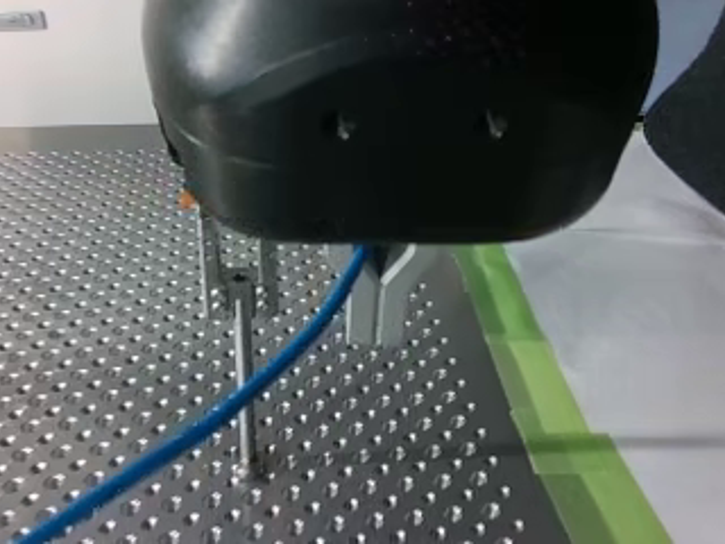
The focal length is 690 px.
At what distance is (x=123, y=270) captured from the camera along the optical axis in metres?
0.499

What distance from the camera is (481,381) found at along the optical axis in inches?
16.88

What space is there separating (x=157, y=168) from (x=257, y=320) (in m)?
0.247

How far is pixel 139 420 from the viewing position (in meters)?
0.387

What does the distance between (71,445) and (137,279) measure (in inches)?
6.11

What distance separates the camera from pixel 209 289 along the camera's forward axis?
0.289m

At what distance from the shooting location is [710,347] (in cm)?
47.8

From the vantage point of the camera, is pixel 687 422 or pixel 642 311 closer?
pixel 687 422

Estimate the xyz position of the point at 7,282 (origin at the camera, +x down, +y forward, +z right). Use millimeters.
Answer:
(7, 481, -253)

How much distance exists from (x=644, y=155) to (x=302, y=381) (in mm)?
500

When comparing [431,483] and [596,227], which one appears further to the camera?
[596,227]

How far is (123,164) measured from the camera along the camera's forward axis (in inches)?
25.27

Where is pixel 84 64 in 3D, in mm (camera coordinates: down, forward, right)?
(-332, 1095, -444)

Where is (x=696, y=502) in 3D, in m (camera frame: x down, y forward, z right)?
(0.120, 0.367, 0.174)

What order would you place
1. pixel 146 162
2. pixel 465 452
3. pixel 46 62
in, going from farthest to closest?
pixel 46 62
pixel 146 162
pixel 465 452

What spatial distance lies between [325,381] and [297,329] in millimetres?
54

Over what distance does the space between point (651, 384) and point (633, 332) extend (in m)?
0.053

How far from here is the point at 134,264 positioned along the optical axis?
0.508 meters

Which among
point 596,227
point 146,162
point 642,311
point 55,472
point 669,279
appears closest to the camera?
point 55,472

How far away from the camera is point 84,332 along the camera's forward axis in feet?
1.456

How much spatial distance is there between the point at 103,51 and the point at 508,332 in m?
0.894

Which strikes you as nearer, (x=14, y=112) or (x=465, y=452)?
(x=465, y=452)

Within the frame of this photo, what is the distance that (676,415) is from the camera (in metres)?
0.419
